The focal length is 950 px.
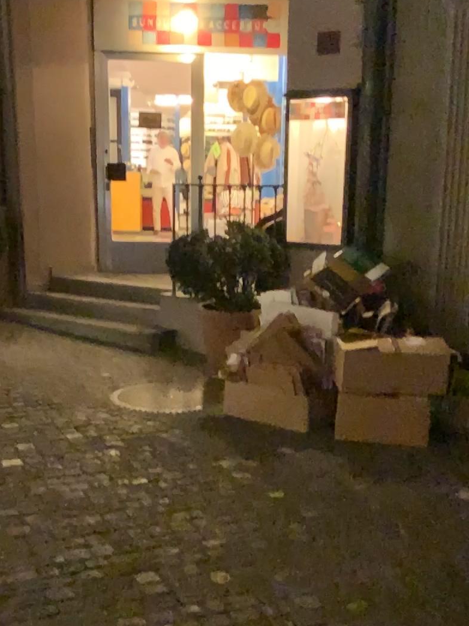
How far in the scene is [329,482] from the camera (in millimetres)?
4528

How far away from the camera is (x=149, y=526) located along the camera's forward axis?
12.5 feet

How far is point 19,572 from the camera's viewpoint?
332 cm

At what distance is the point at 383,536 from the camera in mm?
3862
